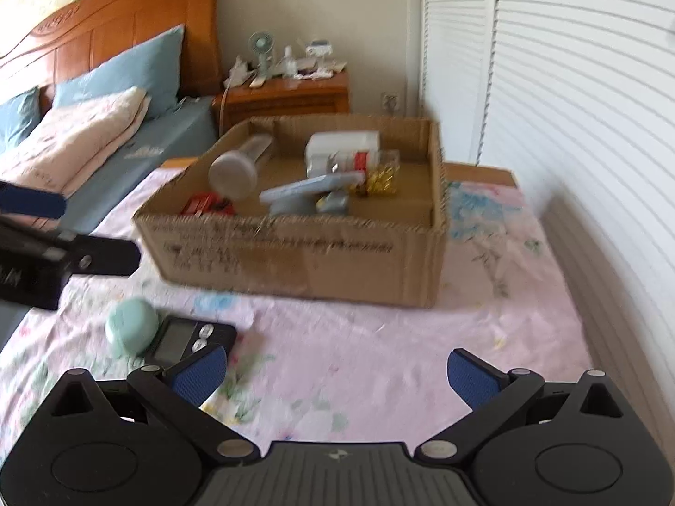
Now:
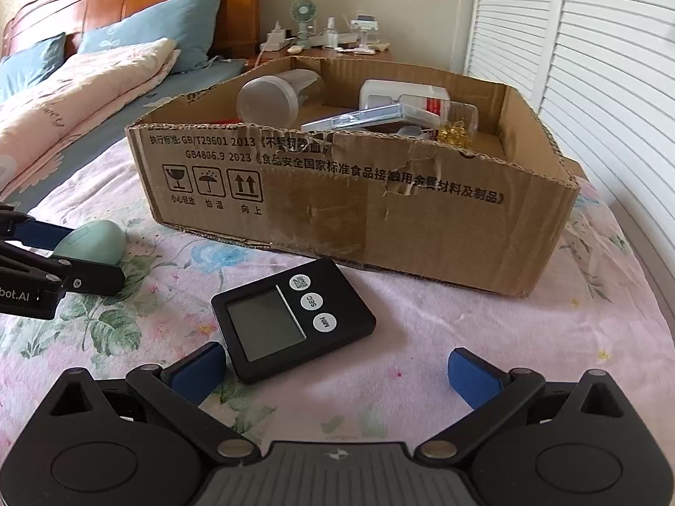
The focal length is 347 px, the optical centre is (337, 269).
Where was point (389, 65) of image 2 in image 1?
[330, 118]
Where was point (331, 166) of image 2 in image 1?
[277, 240]
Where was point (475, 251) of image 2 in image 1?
[383, 282]
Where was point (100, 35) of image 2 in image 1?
[72, 88]
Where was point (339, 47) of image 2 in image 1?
[299, 74]
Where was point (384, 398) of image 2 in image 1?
[328, 385]
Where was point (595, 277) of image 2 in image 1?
[501, 281]
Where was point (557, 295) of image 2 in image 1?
[462, 301]
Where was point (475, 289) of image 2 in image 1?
[393, 305]
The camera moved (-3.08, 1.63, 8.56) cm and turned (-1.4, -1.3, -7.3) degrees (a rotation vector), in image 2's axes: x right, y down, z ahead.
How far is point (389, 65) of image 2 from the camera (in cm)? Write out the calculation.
In image 1: (330, 118)
Lens distortion: too large to triangulate
Depth by eye ≈ 32.0 cm
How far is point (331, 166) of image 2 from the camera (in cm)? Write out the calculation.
In image 1: (277, 240)
Lens distortion: small
With the camera's turn undone = (277, 240) rotated by (1.4, 1.3, 7.3) degrees = (290, 225)
Parallax in y = 225 - 166 = 59 px
Pixels from centre = 225 - 269 = -44 px
Depth = (focal length × move down - pixels from centre × move ahead) / parallax = (347 × 1.63 - (-44) × 8.56) / 59 = (565.61 - (-376.64)) / 59 = 942.25 / 59 = 16.0 cm
